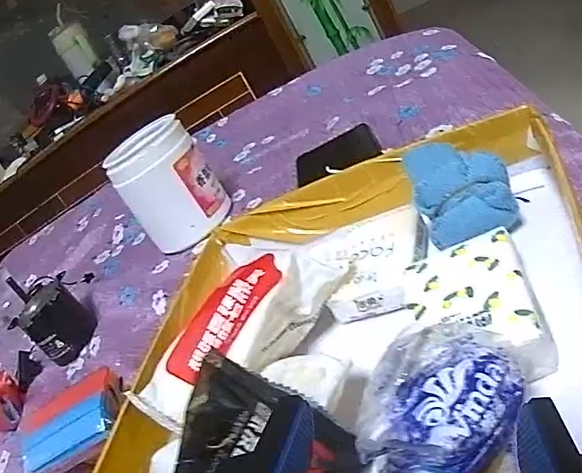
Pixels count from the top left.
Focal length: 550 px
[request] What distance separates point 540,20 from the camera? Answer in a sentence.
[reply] The estimated depth of point 540,20 from the camera is 108.4 in.
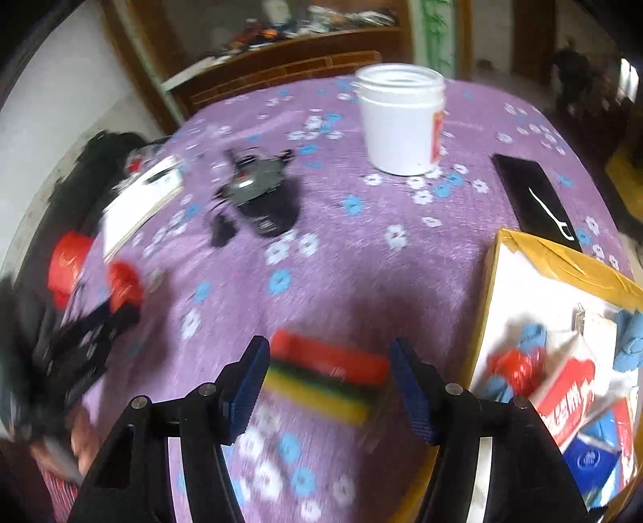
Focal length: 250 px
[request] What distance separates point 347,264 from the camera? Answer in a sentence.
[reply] The estimated depth of point 347,264 from the camera is 7.7 in.
